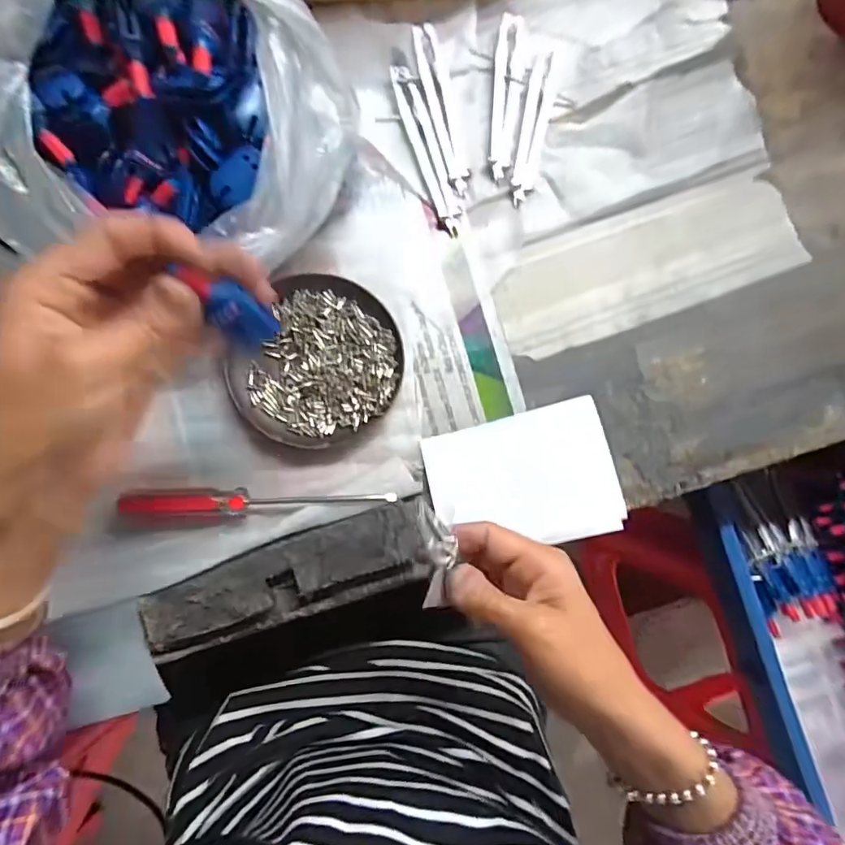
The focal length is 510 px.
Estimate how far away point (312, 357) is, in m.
0.342
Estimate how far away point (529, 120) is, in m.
0.379
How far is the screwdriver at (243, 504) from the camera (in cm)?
34.1
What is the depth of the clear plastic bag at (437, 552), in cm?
26.1
